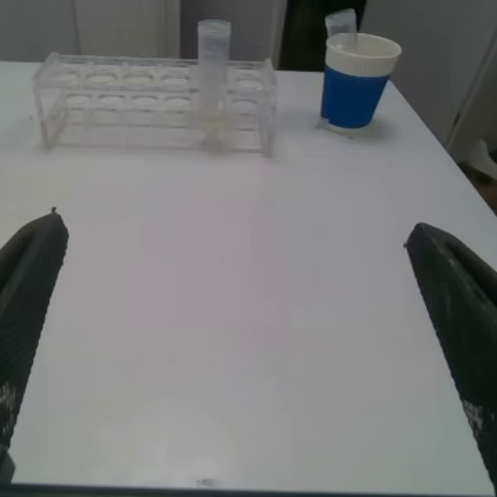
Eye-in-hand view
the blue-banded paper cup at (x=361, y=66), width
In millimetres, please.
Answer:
Maybe 62 millimetres.
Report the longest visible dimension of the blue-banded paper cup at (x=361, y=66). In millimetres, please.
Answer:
I'd say 102 millimetres.
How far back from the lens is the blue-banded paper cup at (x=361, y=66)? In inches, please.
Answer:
It's 18.0 inches away.
